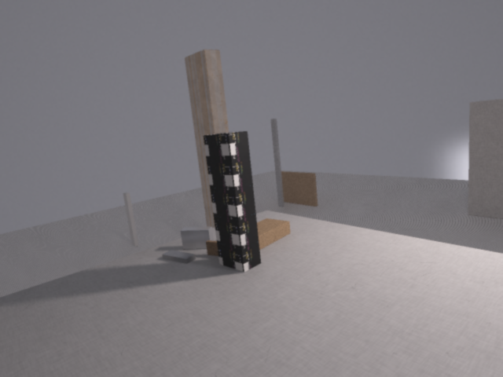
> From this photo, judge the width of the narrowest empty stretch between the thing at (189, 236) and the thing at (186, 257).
3.3 centimetres
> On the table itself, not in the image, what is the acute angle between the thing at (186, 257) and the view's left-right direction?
34 degrees
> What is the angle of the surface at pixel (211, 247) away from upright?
0 degrees
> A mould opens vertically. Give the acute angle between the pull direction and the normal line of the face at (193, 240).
90 degrees
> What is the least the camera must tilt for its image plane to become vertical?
11 degrees
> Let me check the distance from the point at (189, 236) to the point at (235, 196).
22.4 centimetres
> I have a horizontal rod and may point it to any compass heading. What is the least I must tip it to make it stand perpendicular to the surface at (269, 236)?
1 degree
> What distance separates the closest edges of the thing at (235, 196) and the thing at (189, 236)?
8.5 centimetres
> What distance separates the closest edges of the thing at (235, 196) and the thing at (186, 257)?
6.8 centimetres
